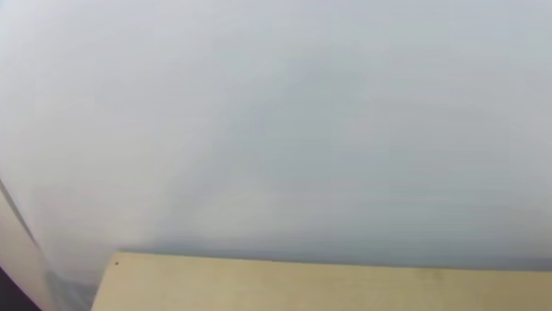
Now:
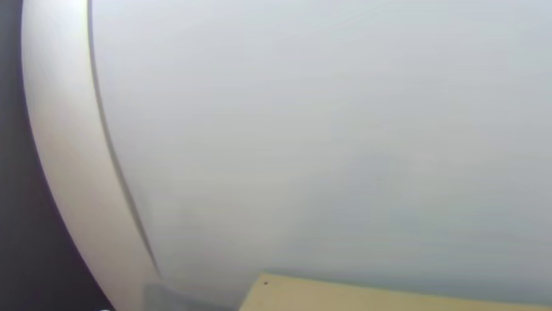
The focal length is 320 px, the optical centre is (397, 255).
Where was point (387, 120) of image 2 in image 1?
[179, 64]
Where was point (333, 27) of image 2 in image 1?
out of view
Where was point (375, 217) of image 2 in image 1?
[194, 178]
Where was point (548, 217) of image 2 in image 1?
[407, 155]
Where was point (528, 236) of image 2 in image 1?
[382, 180]
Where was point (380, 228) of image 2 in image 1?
[203, 188]
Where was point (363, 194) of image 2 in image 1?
[175, 154]
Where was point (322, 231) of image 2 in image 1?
[150, 201]
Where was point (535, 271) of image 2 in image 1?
[402, 222]
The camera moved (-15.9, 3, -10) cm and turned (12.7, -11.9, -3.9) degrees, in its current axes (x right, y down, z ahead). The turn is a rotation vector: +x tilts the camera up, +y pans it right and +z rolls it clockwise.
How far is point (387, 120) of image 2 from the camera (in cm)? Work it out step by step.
Same point in image 1: (179, 64)
Lens distortion: too large to triangulate
Estimated depth ~ 43.6 cm
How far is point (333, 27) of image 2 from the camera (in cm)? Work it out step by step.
Same point in image 1: out of view, so can't triangulate
Estimated depth ~ 34.6 cm
